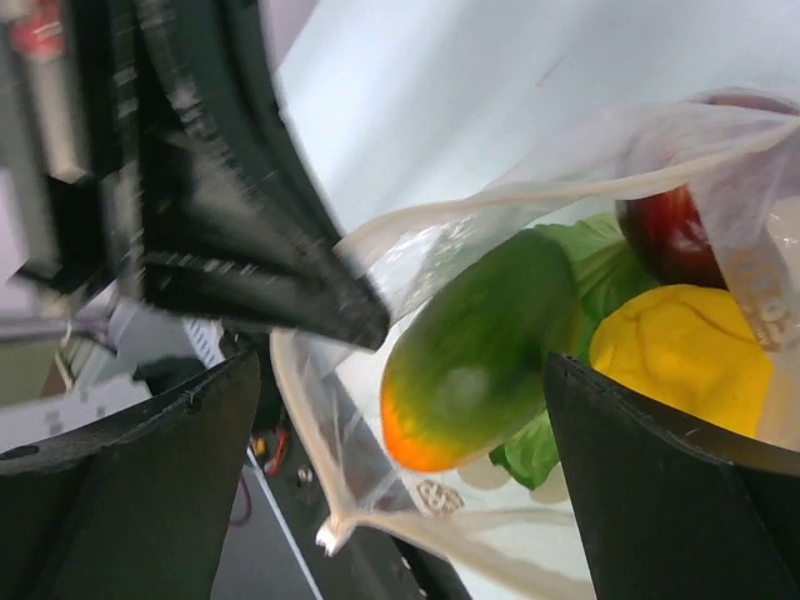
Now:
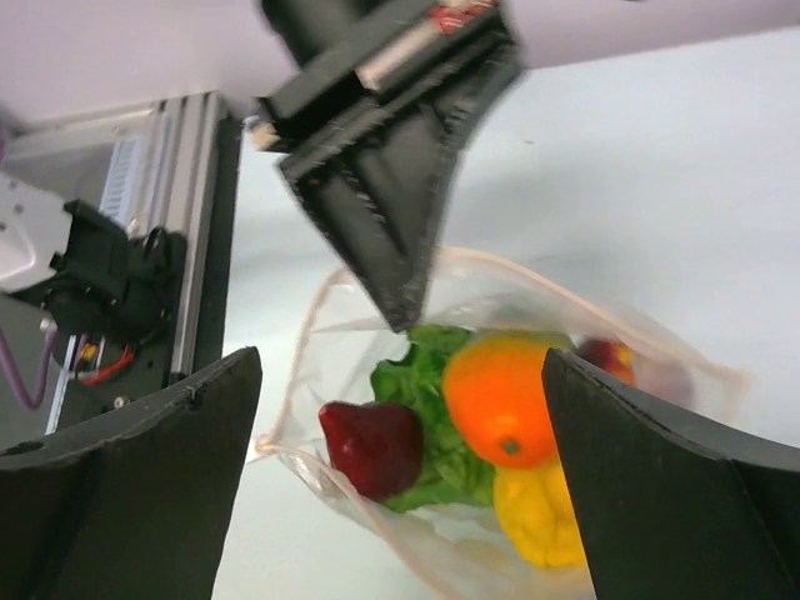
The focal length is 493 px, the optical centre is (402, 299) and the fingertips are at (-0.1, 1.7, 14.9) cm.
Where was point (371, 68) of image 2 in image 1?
[57, 158]
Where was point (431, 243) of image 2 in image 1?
[324, 247]
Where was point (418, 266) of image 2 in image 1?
[331, 282]
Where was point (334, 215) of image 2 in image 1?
[221, 294]
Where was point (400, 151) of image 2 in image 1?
[206, 186]
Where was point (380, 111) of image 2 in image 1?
[125, 183]
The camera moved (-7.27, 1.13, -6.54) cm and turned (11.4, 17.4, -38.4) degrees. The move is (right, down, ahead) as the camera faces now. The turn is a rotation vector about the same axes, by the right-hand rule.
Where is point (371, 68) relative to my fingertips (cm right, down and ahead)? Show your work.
In image 1: (57, 158)
Lens distortion: small
With the camera's turn undone = (57, 158) rotated by (-11.4, -17.4, 38.4) degrees = (9, -31)
Shift in x = 9 − 371 = -362 px
Pixels from centre = 9 − 402 = -393 px
Depth = (focal length × move right − pixels from centre × move ahead) / shift = (493 × (-7.27) − (-393) × (-6.54)) / (-362) = (-3584.11 − 2570.22) / (-362) = -6154.33 / (-362) = 17.0 cm
Right of the camera = (x − centre x) × depth / focal length = (371 − 402) × 17.0 / 493 = -1.1 cm
Down from the camera = (y − centre y) × depth / focal length = (68 − 299) × 17.0 / 493 = -8.0 cm
Offset = (right, down, depth) − fingertips = (-1.1, -8.0, 17.0) − (-0.1, 1.7, 14.9) = (-1.0, -9.7, 2.1) cm
Is that point where the fingertips would close? no
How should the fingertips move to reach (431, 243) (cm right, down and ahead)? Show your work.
In image 1: (324, 247)
Lens distortion: small
With the camera's turn undone = (324, 247) rotated by (-11.4, -17.4, 38.4) degrees = (193, 247)
Shift in x = 193 − 431 = -238 px
Pixels from centre = 193 − 402 = -209 px
Depth = (focal length × move right − pixels from centre × move ahead) / shift = (493 × (-7.27) − (-209) × (-6.54)) / (-238) = (-3584.11 − 1366.86) / (-238) = -4950.97 / (-238) = 20.8 cm
Right of the camera = (x − centre x) × depth / focal length = (431 − 402) × 20.8 / 493 = 1.2 cm
Down from the camera = (y − centre y) × depth / focal length = (243 − 299) × 20.8 / 493 = -2.4 cm
Offset = (right, down, depth) − fingertips = (1.2, -2.4, 20.8) − (-0.1, 1.7, 14.9) = (1.3, -4.1, 5.9) cm
Is that point where the fingertips would close? no
